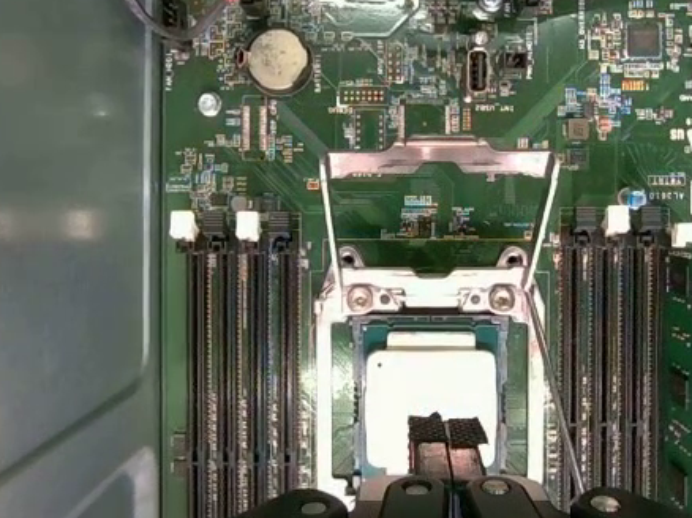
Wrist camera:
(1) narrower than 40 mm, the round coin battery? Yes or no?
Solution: Yes.
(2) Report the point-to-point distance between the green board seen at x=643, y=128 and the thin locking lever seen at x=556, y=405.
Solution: 97 mm.
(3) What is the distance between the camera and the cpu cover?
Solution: 209 mm.
